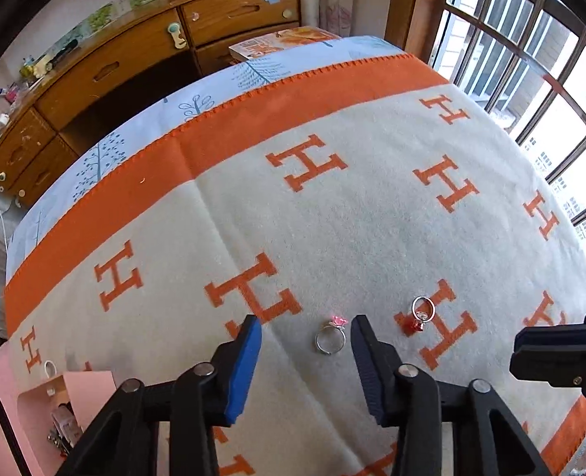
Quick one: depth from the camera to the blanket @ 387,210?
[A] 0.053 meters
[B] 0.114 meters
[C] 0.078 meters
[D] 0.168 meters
[D] 0.168 meters

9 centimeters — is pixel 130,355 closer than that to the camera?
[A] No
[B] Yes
[A] No

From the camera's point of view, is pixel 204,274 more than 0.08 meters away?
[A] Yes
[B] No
[A] Yes

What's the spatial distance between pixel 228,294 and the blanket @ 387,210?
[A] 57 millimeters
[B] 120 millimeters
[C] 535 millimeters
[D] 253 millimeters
[B] 120 millimeters

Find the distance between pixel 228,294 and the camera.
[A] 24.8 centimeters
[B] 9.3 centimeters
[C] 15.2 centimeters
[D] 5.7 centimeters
[C] 15.2 centimeters

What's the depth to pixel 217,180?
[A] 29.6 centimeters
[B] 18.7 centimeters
[B] 18.7 centimeters

